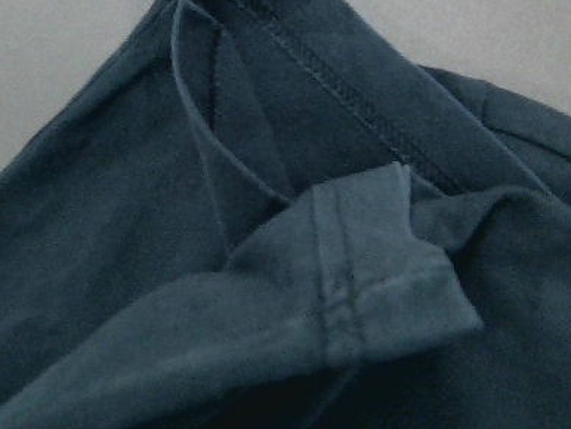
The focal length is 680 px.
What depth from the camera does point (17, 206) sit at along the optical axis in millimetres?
203

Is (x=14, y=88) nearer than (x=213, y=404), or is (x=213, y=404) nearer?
(x=213, y=404)

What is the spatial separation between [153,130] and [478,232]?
0.098m

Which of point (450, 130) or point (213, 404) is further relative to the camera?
point (450, 130)

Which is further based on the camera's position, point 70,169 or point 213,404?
point 70,169

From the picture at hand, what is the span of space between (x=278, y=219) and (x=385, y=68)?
0.182 feet

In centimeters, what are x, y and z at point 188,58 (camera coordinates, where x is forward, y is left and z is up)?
(19.9, 2.9, 4.6)

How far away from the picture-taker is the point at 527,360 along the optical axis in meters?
0.188

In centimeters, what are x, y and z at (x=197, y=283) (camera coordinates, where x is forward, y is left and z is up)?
(17.5, 2.3, -1.8)

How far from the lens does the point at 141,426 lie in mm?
168

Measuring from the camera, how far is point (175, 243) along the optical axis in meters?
0.199

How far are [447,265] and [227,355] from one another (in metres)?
0.056

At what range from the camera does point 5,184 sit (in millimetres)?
201

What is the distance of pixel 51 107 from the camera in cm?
20.9

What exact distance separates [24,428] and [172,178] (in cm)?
7.9

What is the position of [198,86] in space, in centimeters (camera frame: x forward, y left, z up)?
(20.0, 2.6, 3.8)

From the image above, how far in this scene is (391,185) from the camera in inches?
7.25

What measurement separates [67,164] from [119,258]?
0.033 meters

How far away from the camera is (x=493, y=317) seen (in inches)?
7.50

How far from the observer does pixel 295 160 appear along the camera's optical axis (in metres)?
0.200
